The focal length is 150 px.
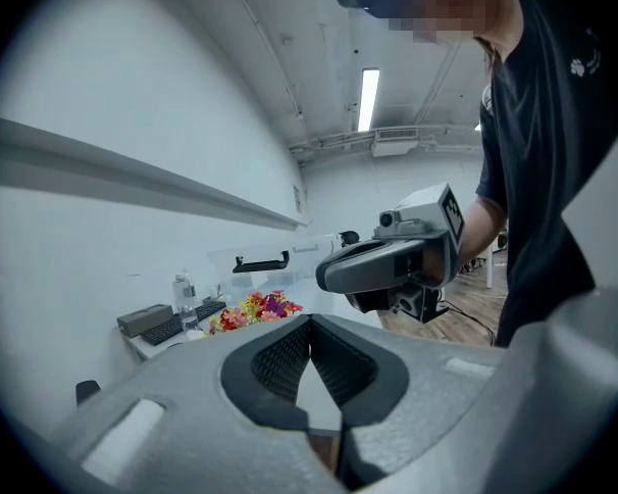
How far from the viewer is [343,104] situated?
6.718 feet

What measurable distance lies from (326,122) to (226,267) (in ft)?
10.762

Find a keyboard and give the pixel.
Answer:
(168, 327)

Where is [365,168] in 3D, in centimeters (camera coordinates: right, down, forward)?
(135.5, -186.4, 330.2)

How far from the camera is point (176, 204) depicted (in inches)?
30.55

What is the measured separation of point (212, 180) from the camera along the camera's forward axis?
2.964 feet

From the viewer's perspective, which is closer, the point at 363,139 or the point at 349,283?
the point at 349,283

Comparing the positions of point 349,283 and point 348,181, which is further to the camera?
point 348,181

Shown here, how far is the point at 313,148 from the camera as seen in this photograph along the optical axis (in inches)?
118.09

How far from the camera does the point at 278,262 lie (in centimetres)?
39.8

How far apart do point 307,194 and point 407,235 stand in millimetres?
3818

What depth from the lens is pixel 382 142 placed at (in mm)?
2548

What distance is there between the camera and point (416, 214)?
15.7 cm

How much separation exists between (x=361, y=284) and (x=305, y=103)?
9.949 feet

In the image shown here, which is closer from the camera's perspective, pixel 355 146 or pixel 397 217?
pixel 397 217

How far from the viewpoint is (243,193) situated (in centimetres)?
125.2

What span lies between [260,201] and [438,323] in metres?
2.244

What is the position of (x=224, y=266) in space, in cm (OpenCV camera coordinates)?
(-27.0, 6.6, 46.2)
